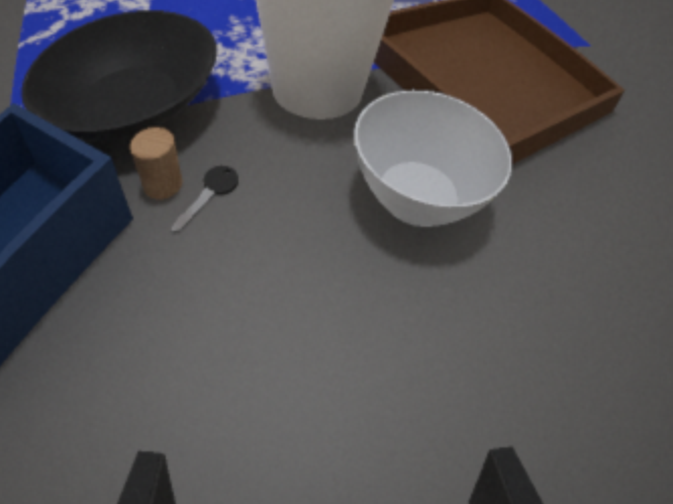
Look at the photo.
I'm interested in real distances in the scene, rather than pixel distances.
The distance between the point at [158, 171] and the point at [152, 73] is 116mm.
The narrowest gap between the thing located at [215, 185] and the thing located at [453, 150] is 70mm.
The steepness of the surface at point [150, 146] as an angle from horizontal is 2 deg.
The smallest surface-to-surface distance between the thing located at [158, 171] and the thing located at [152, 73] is 7mm.
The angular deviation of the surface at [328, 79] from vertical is 8 deg.
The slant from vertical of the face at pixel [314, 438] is 90 deg.
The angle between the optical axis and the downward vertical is 33 deg.
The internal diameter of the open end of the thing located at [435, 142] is 81mm.
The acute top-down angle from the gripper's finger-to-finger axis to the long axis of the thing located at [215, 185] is 48 deg.
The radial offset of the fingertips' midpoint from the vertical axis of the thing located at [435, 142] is 182mm.
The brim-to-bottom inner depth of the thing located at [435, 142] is 40mm.
